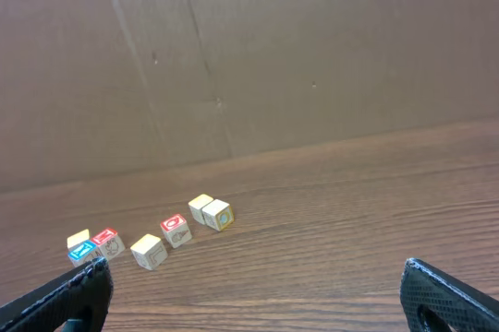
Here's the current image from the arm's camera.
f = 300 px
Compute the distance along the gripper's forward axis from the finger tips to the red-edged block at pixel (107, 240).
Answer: 26.2 centimetres
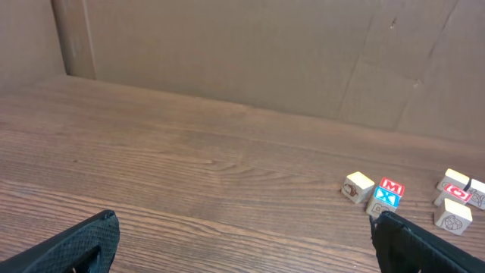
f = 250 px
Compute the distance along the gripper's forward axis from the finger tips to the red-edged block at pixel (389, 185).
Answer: 21.7 centimetres
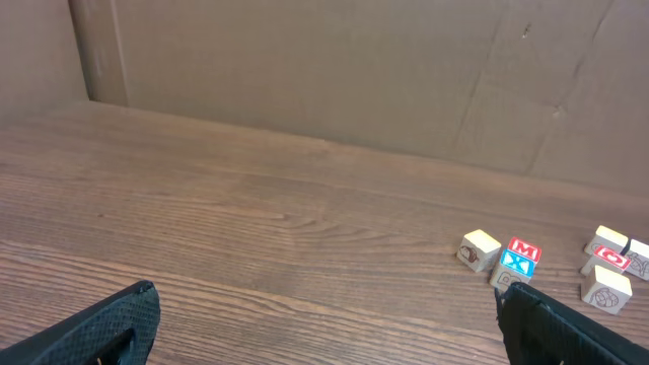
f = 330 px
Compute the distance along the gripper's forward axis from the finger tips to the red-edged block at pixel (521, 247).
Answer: 21.8 centimetres
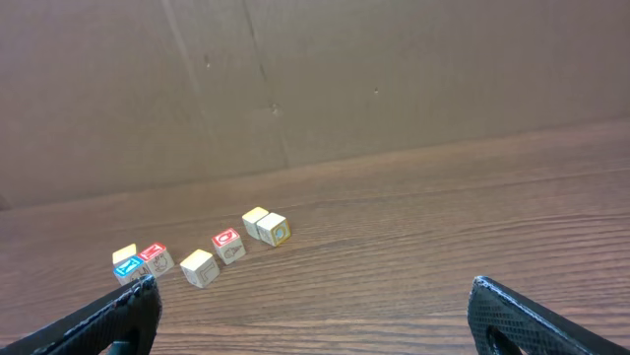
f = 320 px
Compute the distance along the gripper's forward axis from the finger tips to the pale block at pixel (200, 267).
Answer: 22.6 centimetres
